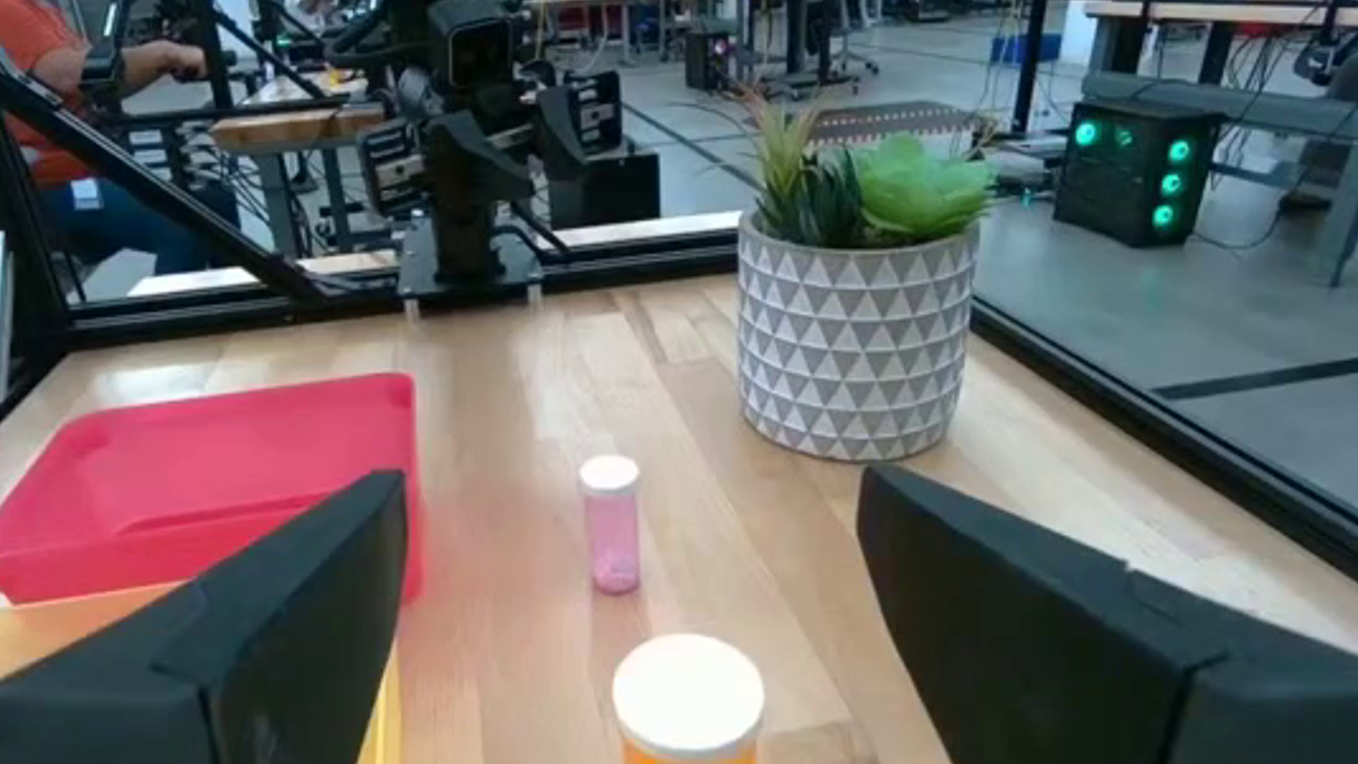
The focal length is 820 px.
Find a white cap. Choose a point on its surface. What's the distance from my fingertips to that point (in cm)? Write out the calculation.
Where the fingertips would meet: at (648, 499), depth ≈ 10.9 cm
White cap: at (689, 689), depth ≈ 24.7 cm
Forward = object depth - fingertip depth = 24.7 - 10.9 = 13.8 cm
Right of the fingertips ≈ 2.6 cm
Down from the fingertips ≈ 8.1 cm
Distance = √(forward² + right² + down²) = √(13.8² + 2.6² + 8.1²) = 16.2 cm
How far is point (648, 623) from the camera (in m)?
0.365
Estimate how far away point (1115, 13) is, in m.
3.807
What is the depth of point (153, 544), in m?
0.340
